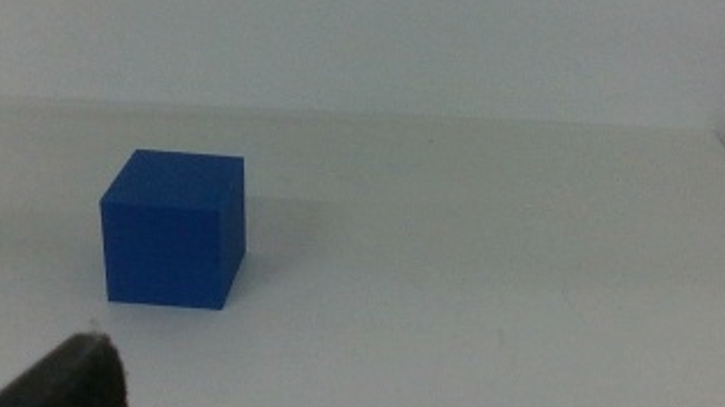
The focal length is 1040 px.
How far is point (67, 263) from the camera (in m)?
0.483
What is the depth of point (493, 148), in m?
0.621
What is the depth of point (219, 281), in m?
0.447
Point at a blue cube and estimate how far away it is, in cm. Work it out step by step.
Position in the image: (173, 228)
Edge pixels: (167, 305), (179, 152)
Size in pixels = sqrt((179 - 167)^2 + (305 - 152)^2) = 153 px
Actual size ≈ 7.0 cm
Depth = focal length * actual size / size in pixels = 1040 * 7.0 / 153 = 47.6 cm
